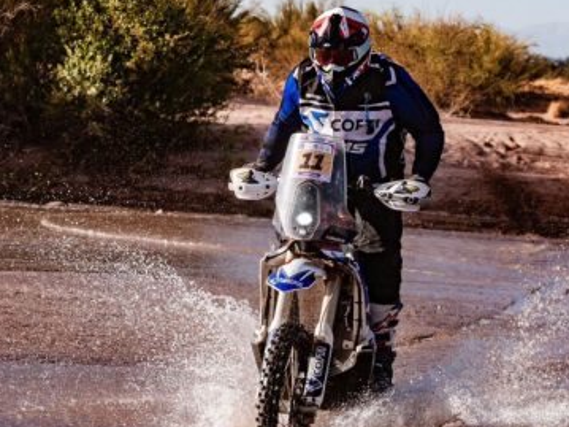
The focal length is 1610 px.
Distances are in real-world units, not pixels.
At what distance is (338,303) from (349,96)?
1.00 metres

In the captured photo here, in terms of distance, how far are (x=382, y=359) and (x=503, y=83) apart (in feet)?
67.2

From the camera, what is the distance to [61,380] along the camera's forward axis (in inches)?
328

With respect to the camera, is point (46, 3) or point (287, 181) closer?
point (287, 181)

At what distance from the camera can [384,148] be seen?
24.5 ft

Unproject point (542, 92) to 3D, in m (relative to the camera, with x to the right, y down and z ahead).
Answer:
(5.00, -2.33, 31.06)

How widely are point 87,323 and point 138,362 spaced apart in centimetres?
131

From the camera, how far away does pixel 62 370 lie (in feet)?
28.3

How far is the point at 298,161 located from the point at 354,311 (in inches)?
30.7

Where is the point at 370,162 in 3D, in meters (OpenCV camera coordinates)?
(0.40, -0.23, 7.43)

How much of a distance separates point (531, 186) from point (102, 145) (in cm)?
537

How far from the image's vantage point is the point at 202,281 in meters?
12.5

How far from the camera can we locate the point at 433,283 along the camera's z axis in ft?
43.7

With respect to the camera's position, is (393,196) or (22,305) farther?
(22,305)

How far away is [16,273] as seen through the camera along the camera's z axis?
483 inches

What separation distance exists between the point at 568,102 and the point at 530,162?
9672 mm

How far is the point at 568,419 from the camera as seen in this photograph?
815 centimetres

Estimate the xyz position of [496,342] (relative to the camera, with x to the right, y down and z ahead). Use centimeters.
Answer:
(138, 83, 1041)

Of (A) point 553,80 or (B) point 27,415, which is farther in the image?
(A) point 553,80

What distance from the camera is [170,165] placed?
20068 mm

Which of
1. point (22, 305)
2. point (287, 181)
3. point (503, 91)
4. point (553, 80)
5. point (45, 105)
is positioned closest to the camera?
point (287, 181)

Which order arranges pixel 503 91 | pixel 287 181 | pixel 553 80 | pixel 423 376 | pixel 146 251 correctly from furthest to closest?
pixel 553 80 > pixel 503 91 > pixel 146 251 > pixel 423 376 > pixel 287 181

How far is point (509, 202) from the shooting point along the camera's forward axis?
19.3 m
